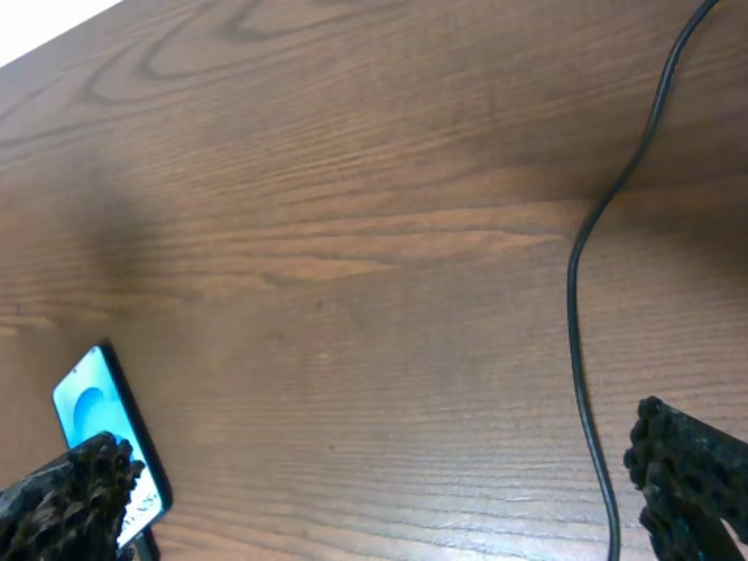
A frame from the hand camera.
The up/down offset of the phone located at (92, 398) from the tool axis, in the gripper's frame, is 19.4cm down.
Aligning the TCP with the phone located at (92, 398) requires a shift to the left.
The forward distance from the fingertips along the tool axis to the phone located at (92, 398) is 26.7cm.
